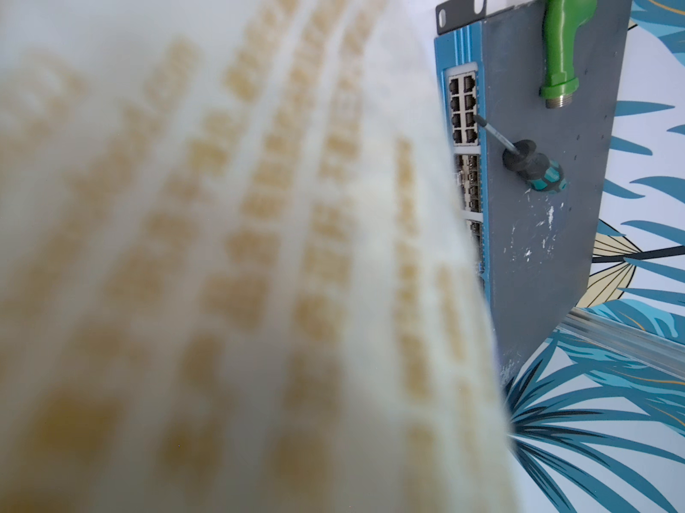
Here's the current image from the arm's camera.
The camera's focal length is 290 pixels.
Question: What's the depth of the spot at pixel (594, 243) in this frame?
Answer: 52.4 cm

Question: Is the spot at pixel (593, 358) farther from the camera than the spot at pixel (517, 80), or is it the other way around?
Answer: The spot at pixel (593, 358)

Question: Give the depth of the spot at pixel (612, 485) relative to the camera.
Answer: 40.5 cm

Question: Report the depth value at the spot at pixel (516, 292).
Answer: 40.0 cm

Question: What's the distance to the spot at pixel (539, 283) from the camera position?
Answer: 43.5 cm

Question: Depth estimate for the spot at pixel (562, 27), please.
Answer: 26.8 cm

